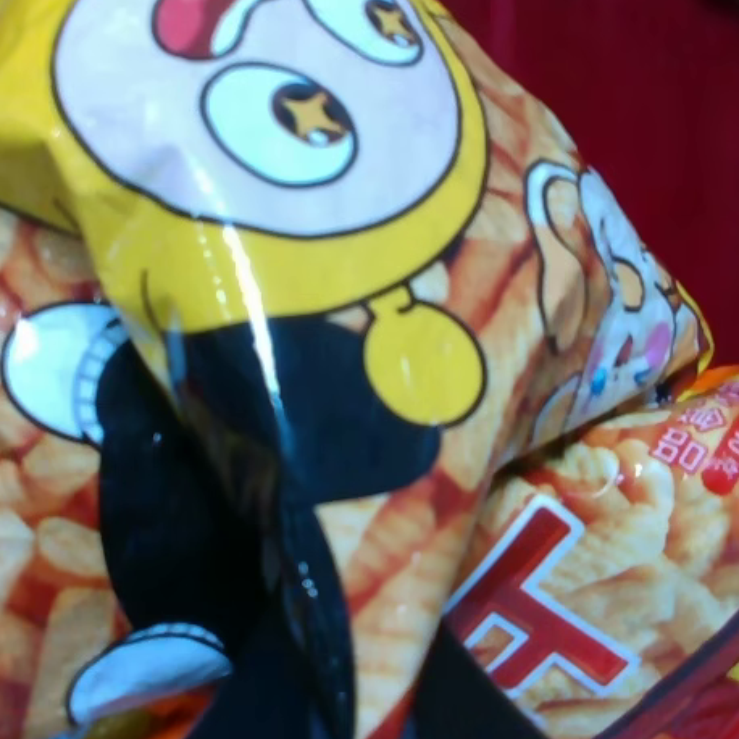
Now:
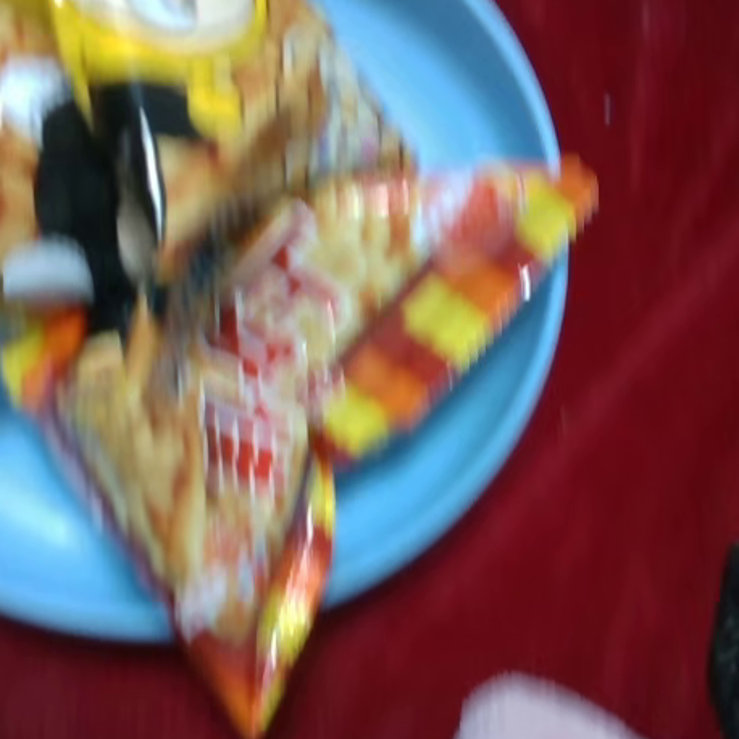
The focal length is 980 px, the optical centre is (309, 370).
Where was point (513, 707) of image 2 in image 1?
out of view
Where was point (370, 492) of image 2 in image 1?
out of view
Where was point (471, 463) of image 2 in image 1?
out of view
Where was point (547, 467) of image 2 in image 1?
out of view
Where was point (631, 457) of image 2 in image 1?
out of view
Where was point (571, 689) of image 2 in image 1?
out of view
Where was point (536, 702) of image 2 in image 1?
out of view
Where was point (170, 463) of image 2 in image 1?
out of view
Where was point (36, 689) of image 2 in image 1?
out of view
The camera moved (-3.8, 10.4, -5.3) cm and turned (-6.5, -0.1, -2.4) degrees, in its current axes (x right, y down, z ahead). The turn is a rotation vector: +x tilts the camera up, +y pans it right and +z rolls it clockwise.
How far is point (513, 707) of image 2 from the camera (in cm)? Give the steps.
Same point in image 1: out of view, so can't triangulate
Depth by eye ≈ 26.0 cm
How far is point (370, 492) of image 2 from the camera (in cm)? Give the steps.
Same point in image 1: out of view, so can't triangulate
Depth by eye ≈ 27.2 cm
